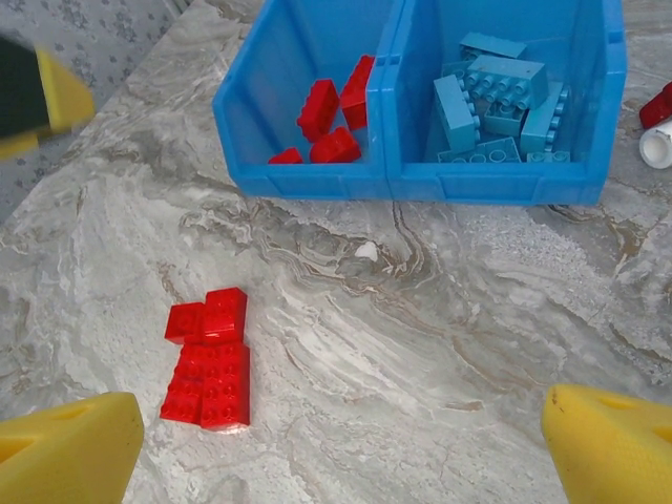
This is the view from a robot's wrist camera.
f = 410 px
Sideways, where's the bin near [315, 177] compared to the fingertips, in centimetres?
Answer:
1.9 cm left
Measured only along the gripper's pointing direction, how far away from the fingertips is the bin near [315, 177], in centimetres?
Answer:
About 28.0 cm
